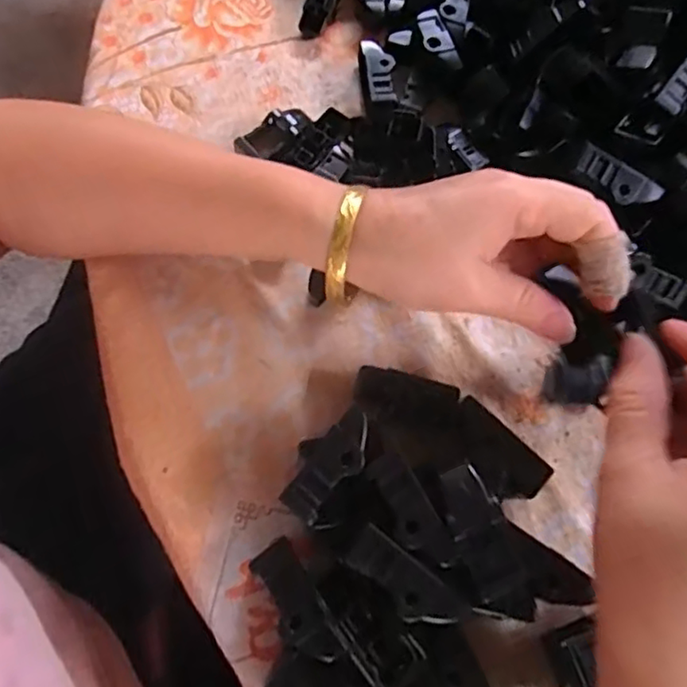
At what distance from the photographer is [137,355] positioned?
1.033 ft

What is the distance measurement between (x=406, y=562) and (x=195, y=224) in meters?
0.169

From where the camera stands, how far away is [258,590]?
0.961 feet

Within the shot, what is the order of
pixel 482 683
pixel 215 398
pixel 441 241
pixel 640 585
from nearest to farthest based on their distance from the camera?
pixel 640 585, pixel 441 241, pixel 482 683, pixel 215 398

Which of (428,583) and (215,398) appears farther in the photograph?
(215,398)

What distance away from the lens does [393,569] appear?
0.256 metres

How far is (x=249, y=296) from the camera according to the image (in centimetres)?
32.0

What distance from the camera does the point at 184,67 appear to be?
35.6 cm

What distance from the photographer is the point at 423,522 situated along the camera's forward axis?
0.852 ft

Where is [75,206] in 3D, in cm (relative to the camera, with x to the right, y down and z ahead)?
(-12.8, -6.7, 28.1)

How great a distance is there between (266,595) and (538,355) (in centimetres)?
17.2

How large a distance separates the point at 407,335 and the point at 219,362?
97 millimetres

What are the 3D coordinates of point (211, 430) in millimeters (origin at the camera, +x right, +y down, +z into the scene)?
(-63, 38, 306)

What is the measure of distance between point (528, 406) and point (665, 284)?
0.288 ft

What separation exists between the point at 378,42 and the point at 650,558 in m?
0.302

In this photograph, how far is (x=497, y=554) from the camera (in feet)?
0.866

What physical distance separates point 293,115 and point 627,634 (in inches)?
10.96

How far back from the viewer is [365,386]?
0.296m

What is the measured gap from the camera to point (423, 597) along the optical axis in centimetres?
25.4

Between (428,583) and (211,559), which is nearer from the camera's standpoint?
(428,583)

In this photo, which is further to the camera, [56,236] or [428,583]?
[56,236]

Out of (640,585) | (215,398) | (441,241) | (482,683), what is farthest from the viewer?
(215,398)

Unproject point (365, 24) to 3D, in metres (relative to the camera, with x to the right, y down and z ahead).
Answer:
(0.014, -0.209, 0.363)
